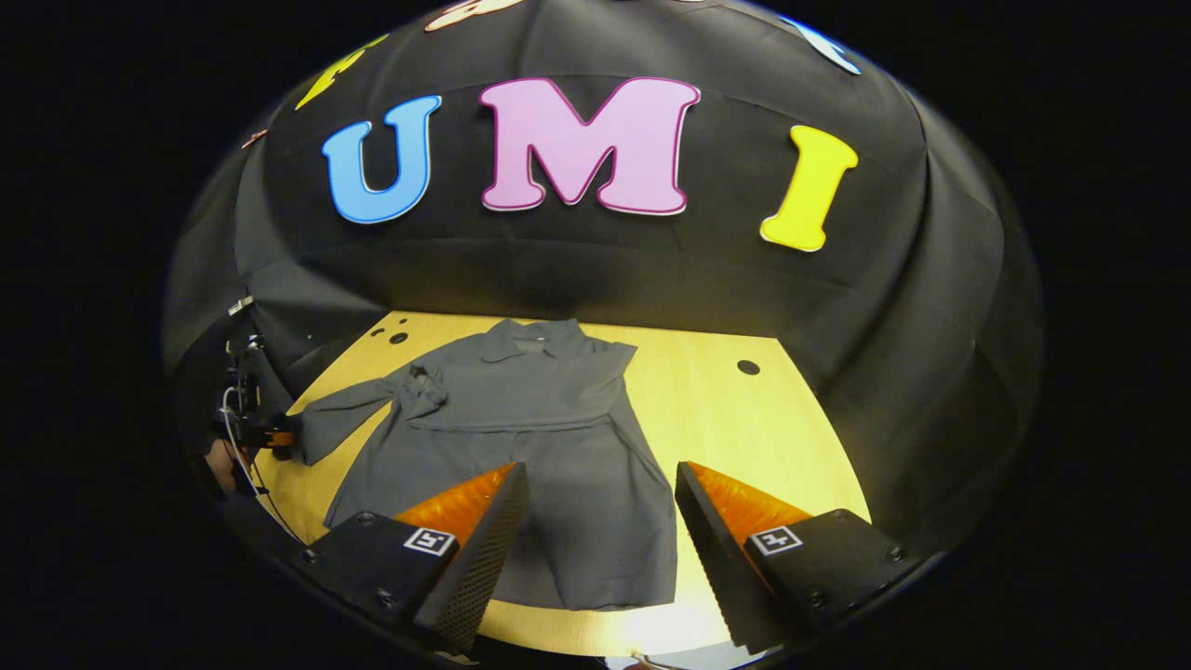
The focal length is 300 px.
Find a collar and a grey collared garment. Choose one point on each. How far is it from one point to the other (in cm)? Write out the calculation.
Collar: at (564, 338), depth: about 66.9 cm
Grey collared garment: at (510, 396), depth: about 49.8 cm
Offset in the image plane: about 14.2 cm
Depth offset = 66.9 - 49.8 = 17.1 cm
Total distance = sqrt(offset in the image plane^2 + depth offset^2) = sqrt(14.2^2 + 17.1^2) = 22.2 cm
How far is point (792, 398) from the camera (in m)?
0.506
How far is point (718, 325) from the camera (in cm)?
68.8
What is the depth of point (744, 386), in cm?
54.5
